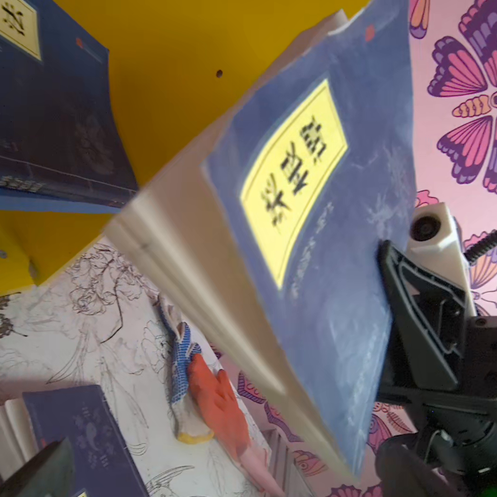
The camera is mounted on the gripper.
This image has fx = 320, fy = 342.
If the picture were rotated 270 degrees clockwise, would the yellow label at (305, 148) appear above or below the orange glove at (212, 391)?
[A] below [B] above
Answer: [B] above
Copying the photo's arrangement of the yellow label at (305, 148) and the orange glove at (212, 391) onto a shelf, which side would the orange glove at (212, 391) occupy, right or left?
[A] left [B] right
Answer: [A] left
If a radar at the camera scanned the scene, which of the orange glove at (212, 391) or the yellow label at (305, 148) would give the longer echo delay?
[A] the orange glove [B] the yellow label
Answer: [A] the orange glove
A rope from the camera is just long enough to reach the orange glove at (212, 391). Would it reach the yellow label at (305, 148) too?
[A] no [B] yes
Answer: [B] yes
